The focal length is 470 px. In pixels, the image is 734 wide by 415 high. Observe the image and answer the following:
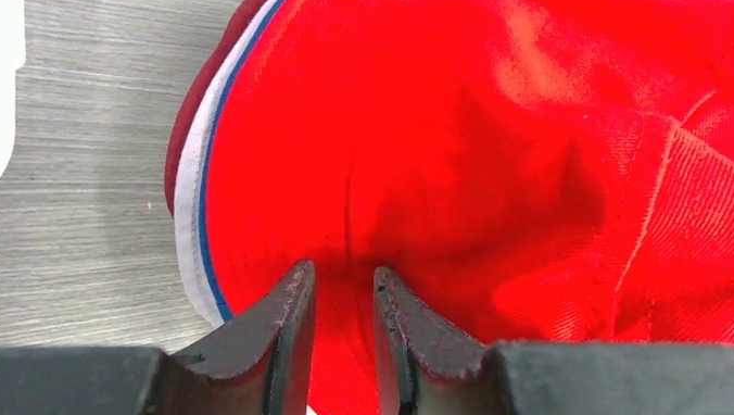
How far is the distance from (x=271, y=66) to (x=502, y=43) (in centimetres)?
7.0

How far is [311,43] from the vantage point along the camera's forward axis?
0.488 ft

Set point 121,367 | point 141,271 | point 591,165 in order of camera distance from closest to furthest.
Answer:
point 121,367
point 591,165
point 141,271

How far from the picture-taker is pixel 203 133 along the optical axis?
15.7cm

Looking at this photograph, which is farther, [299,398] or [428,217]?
[428,217]

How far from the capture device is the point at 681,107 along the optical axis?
122mm

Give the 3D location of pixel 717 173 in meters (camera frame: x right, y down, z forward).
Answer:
(0.076, -0.007, 0.105)

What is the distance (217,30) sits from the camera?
1.103 ft

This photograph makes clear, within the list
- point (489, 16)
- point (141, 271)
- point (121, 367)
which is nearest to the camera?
point (121, 367)

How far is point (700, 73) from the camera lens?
125 millimetres

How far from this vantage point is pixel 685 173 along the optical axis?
4.11 inches

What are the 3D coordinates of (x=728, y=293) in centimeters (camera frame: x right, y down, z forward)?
(8.2, 2.0, 10.8)

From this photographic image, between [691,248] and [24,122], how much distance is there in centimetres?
31.2

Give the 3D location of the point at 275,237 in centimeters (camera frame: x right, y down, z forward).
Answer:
(-3.0, 1.0, 15.3)

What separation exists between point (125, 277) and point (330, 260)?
0.18 metres

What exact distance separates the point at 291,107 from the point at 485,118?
0.199 feet

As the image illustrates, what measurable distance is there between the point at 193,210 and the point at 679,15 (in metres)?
0.15

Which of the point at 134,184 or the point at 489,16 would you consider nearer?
the point at 489,16

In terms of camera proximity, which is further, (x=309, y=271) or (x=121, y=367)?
(x=309, y=271)

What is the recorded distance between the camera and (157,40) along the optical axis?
1.015 ft

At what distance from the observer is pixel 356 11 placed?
14.8 cm

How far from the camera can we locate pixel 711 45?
0.408 ft
